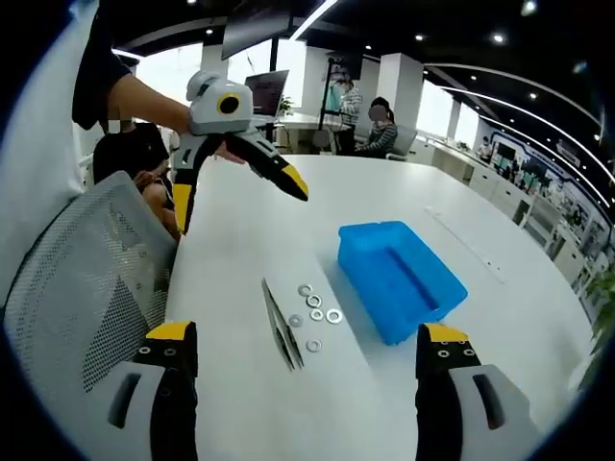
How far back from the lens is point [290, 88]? 3379 mm
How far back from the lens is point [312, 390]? 149 mm
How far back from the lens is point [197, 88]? 167 mm
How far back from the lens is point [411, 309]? 229 mm
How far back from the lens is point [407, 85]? 2926 mm
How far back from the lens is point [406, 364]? 170 mm
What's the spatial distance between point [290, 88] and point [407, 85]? 2422 mm
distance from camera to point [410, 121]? 3443 mm
